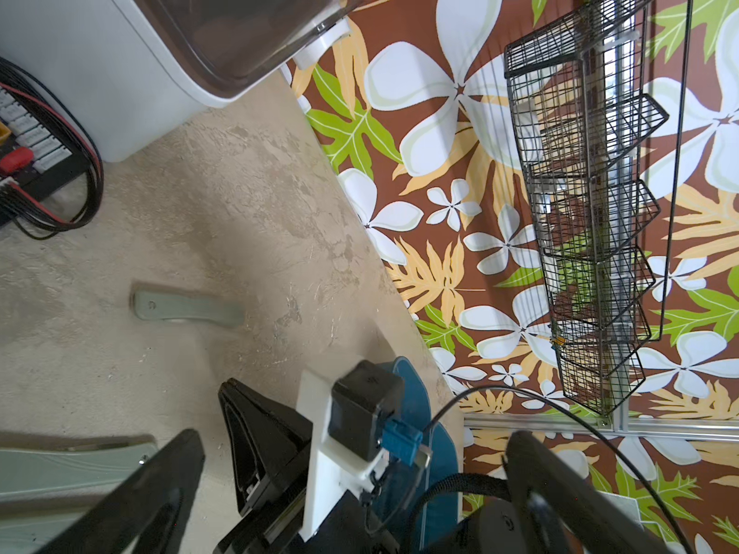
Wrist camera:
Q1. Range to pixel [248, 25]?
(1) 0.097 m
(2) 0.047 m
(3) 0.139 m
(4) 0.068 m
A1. (3) 0.139 m

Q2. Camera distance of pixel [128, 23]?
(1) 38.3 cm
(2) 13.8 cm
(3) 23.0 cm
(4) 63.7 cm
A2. (2) 13.8 cm

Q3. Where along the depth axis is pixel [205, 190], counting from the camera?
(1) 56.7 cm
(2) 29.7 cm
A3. (2) 29.7 cm

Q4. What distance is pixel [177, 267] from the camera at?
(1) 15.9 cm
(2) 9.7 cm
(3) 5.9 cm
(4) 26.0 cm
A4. (4) 26.0 cm

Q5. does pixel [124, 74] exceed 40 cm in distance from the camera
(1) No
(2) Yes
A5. (1) No

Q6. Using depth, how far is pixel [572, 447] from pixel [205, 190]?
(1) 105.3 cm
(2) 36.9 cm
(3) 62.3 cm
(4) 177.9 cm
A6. (1) 105.3 cm

